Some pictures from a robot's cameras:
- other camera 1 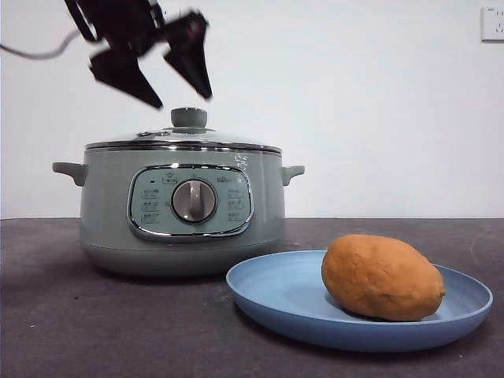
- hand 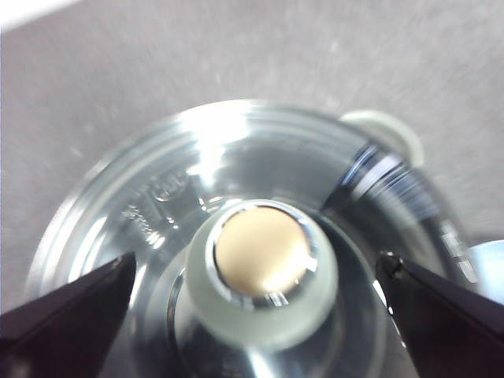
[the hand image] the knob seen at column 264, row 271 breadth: 1.5 inches.
